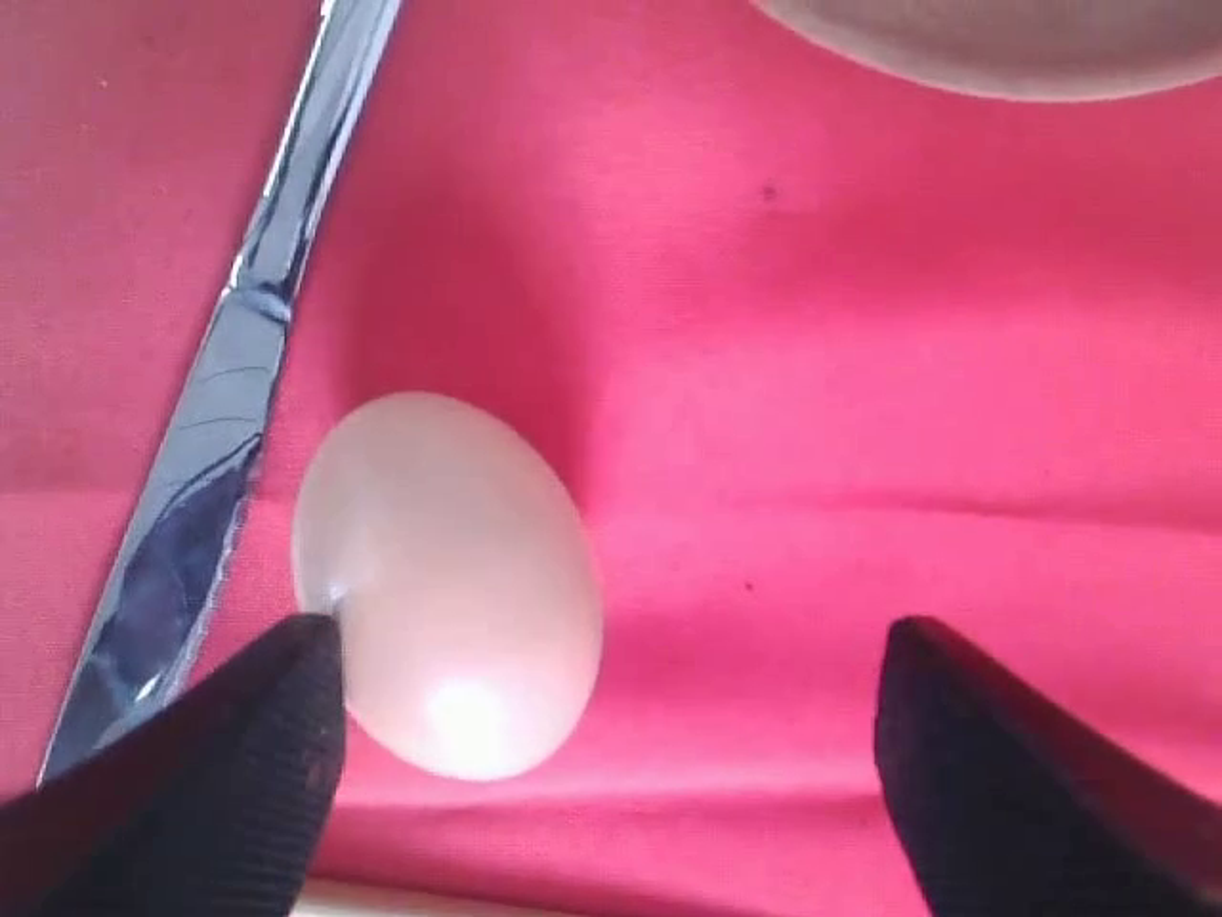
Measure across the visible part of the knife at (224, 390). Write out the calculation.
Physical size ~ 1.4 cm
Endpoints: (186, 376), (270, 408)
Size in the image = sqrt((270 - 186)**2 + (408 - 376)**2) = 90 px
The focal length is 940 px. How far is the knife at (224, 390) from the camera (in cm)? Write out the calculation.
Depth = focal length * physical size / size in the image = 940 * 1.4 / 90 = 14.6 cm
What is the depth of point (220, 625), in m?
0.159
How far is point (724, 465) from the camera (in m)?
0.159
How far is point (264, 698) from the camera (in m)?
0.094
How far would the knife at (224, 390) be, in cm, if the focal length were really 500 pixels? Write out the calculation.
Depth = focal length * physical size / size in the image = 500 * 1.4 / 90 = 7.8 cm
